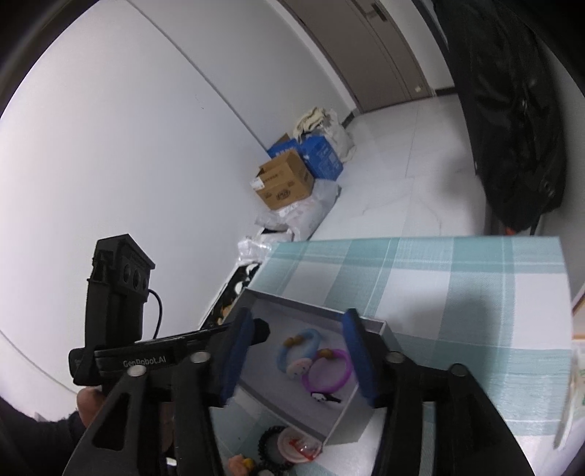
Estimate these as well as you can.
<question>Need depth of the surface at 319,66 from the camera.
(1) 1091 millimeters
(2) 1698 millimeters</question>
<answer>2</answer>
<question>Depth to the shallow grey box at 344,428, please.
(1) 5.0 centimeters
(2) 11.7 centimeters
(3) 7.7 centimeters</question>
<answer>2</answer>
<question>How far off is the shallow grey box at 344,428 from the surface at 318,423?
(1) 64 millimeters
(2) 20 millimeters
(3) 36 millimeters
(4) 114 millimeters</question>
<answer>1</answer>
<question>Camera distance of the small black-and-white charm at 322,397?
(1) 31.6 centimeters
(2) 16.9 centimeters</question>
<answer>2</answer>
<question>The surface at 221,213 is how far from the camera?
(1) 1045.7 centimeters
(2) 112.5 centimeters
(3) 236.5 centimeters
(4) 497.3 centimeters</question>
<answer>2</answer>
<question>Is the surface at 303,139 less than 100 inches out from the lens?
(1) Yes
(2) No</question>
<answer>1</answer>
